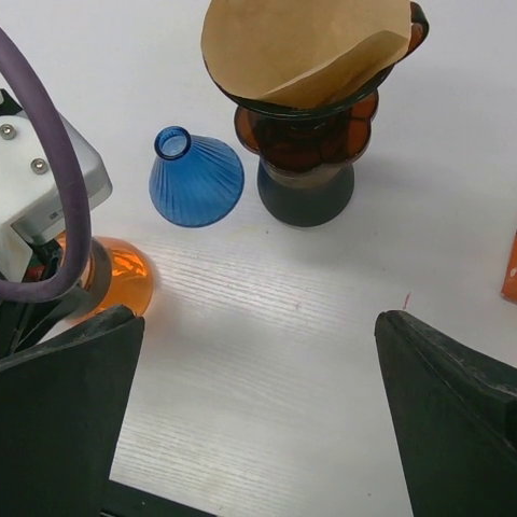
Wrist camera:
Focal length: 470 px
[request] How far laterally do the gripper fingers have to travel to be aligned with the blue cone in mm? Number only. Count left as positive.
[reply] 58
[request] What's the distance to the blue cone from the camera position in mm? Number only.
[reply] 409
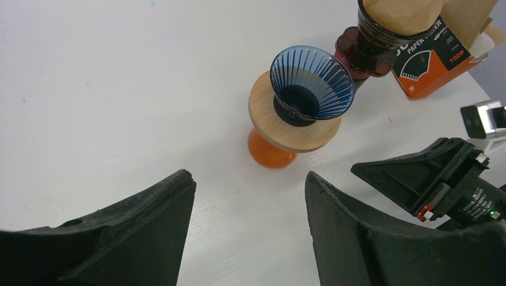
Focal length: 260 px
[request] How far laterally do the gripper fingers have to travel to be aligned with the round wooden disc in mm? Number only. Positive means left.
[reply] -52
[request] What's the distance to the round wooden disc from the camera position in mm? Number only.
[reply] 305
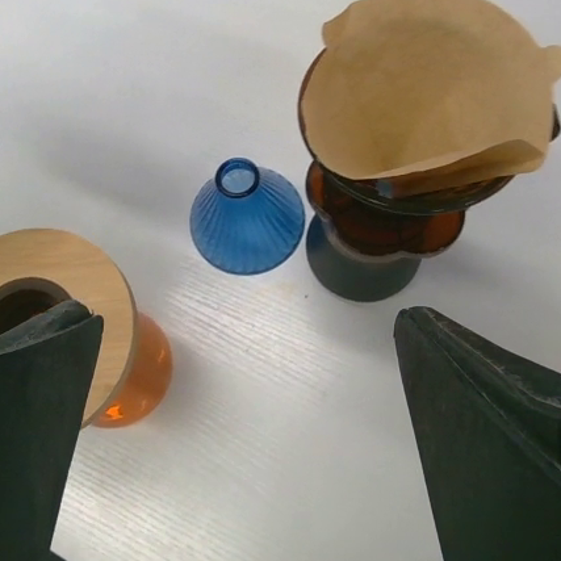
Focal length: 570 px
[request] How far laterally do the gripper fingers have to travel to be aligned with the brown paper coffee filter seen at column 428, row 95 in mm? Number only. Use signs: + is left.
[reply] -90
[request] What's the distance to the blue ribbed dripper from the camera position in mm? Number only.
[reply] 419
